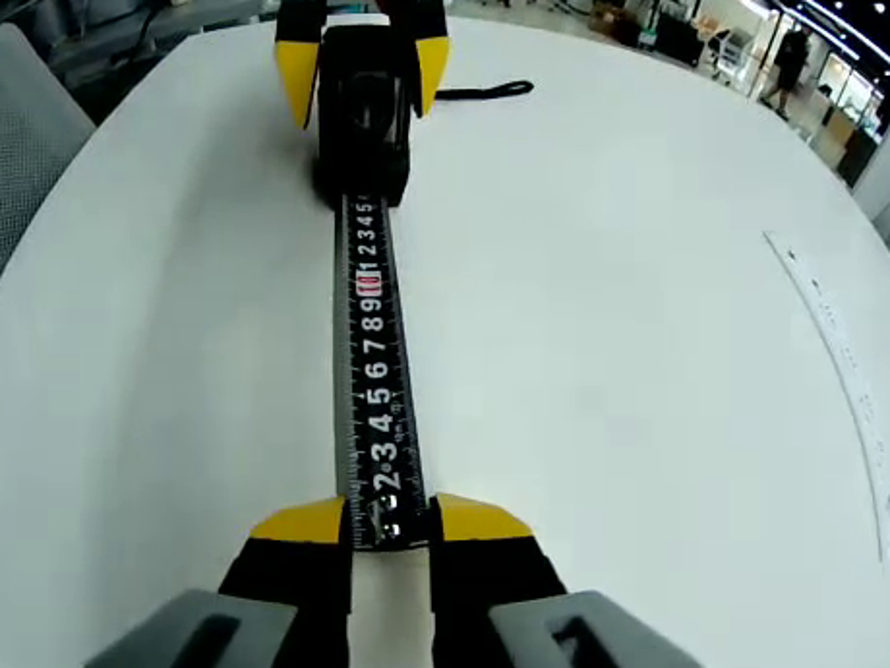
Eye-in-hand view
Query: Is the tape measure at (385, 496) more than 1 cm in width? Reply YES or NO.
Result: YES
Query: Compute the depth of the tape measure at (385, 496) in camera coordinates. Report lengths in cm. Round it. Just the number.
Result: 12
